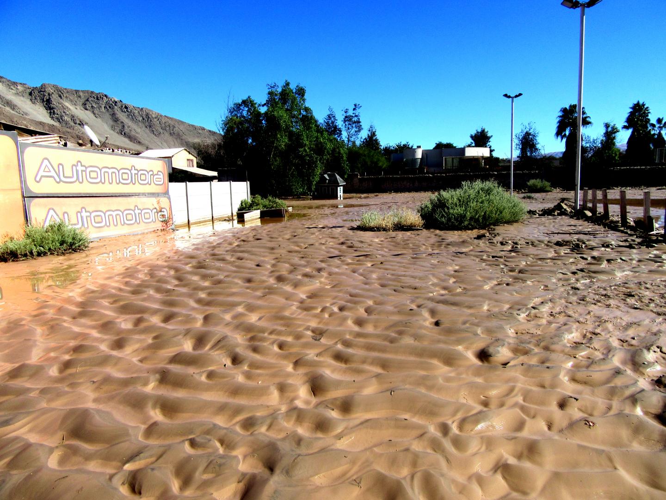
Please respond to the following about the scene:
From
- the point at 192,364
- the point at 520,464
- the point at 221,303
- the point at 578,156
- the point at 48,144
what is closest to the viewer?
the point at 520,464

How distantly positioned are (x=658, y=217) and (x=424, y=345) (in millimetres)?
14583

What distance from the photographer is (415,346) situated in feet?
12.2

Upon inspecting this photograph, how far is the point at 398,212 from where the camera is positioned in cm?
1374

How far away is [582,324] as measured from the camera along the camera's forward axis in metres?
4.11

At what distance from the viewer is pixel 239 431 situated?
265 centimetres

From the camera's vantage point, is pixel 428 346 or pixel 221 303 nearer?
pixel 428 346

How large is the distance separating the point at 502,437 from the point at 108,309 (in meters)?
4.40

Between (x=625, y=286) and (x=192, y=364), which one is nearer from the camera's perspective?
(x=192, y=364)

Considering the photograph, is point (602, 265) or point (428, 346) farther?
point (602, 265)

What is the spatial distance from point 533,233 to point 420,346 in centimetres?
831

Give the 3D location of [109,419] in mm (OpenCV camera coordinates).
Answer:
(-1402, 1065, 2834)

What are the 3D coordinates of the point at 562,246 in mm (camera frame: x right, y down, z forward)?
(4259, -56, 8367)

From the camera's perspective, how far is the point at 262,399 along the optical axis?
3.00 m

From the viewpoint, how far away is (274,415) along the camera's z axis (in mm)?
2797

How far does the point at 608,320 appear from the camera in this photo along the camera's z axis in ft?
13.8

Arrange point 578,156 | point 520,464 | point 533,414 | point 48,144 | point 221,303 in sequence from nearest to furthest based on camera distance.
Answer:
point 520,464 → point 533,414 → point 221,303 → point 48,144 → point 578,156

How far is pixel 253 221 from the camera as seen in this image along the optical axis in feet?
62.2

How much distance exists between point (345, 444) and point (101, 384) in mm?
1953

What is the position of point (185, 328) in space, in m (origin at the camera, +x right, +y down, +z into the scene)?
(-1.42, 0.76, 4.34)

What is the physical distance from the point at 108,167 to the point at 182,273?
7.59 m

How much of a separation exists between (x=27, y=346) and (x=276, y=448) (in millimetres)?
2968

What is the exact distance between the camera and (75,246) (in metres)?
9.65
